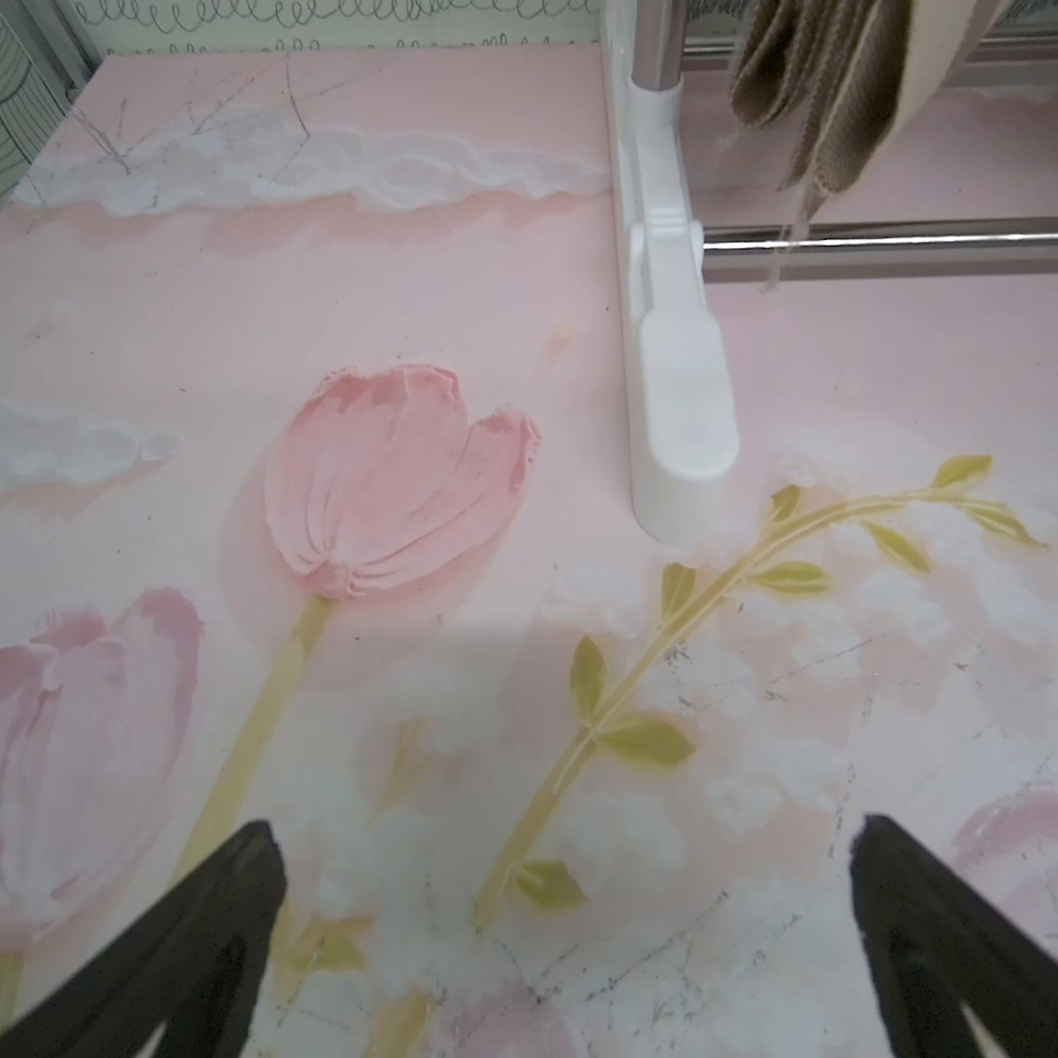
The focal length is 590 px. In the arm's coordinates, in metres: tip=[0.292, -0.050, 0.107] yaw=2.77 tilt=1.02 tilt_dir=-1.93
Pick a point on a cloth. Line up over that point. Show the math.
Cloth: at (905, 41)
Spot straight below the gripper: (576, 875)
Gap right in the image ≈ 0.101 m
Gap up in the image ≈ 0.196 m
Image right, in the arm's axes = (cos(yaw), sin(yaw)) = (cos(2.77), sin(2.77)) = (-0.932, 0.363)
Image up, in the arm's axes = (-sin(yaw), cos(yaw)) = (-0.363, -0.932)
Move = gap right · image right + gap up · image up = 0.101 · (-0.932, 0.363) + 0.196 · (-0.363, -0.932) = (-0.165, -0.146) m
Target = tip + move = (0.292, -0.050) + (-0.165, -0.146) = (0.127, -0.196) m
Distance to move = √((-0.165)² + (-0.146)²) = 0.220 m
Already lined up (within 0.02 m)? 0.220 ≥ 0.02, so no
